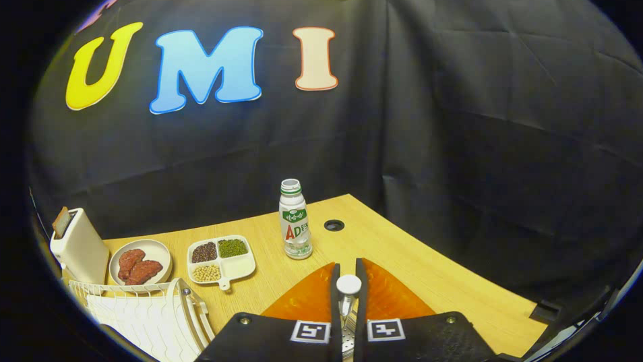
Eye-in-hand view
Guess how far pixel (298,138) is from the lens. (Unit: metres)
0.761 m or so.
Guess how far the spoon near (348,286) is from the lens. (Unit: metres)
0.105 m or so.
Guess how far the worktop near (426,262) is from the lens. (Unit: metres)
0.419 m or so.
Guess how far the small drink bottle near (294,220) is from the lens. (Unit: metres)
0.403 m or so.
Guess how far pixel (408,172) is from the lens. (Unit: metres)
0.839 m or so.
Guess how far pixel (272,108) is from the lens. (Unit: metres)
0.677 m or so.
